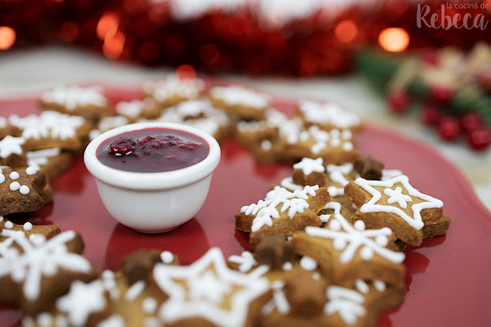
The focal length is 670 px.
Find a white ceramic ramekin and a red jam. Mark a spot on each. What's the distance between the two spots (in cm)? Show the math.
White ceramic ramekin: at (153, 189), depth ≈ 30.6 cm
Red jam: at (152, 150), depth ≈ 32.5 cm
Difference in the image plane ≈ 1.8 cm
Depth difference = 32.5 - 30.6 = 1.9 cm
Straight-line distance = sqrt(difference in the image plane^2 + depth difference^2) = sqrt(1.8^2 + 1.9^2) = 2.6 cm
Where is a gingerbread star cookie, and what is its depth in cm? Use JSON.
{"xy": [351, 250], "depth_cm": 29.3}
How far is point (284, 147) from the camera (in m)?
0.418
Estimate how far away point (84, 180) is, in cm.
39.3
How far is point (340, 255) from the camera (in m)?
0.292
